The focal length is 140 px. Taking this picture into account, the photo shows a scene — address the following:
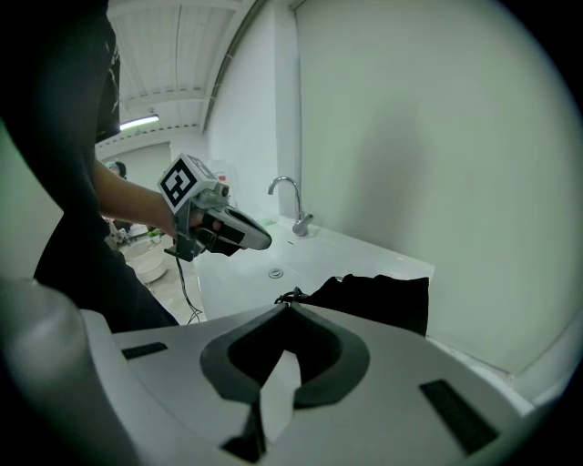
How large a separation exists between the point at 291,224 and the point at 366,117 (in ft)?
1.96

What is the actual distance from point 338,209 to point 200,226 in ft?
2.02

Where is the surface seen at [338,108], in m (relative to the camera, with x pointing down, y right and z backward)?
(-0.574, 0.216, -0.488)

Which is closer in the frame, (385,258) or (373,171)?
(385,258)

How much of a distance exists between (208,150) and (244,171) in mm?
2878

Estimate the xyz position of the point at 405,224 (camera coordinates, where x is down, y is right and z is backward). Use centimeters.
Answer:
(-3.3, 42.2, -42.3)

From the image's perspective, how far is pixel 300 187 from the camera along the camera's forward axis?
84.0 centimetres

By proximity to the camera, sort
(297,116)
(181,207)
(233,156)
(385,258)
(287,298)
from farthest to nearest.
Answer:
1. (233,156)
2. (297,116)
3. (385,258)
4. (287,298)
5. (181,207)

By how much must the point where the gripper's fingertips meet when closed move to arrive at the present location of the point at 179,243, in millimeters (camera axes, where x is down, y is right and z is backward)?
(-37, -170, -77)

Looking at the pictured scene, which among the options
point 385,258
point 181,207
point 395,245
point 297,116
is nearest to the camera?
point 181,207

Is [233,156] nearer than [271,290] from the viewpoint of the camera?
No

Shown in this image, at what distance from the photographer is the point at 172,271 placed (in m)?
1.53

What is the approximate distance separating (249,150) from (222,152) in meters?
1.11

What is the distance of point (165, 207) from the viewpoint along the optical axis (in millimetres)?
173

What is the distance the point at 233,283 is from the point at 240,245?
0.44m

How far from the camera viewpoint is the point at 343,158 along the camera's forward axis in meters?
0.56

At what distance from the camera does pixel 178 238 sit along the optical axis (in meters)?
0.18

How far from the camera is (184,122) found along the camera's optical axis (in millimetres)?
2636

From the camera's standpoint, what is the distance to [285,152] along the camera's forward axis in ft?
2.37

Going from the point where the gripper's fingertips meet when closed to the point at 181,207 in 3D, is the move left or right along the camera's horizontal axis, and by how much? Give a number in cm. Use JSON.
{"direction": "left", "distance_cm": 13.9}

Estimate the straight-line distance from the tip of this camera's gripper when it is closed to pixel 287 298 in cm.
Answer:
18.5

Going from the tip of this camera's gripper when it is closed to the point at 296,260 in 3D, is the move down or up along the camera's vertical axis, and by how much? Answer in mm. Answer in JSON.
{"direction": "down", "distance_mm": 66}

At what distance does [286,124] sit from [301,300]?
2.809ft

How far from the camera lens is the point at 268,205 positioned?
92.1 centimetres

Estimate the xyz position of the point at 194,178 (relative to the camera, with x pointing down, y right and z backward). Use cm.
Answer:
(-7.0, -12.6, -15.0)

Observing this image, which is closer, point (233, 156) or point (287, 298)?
point (287, 298)

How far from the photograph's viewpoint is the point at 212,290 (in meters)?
0.32
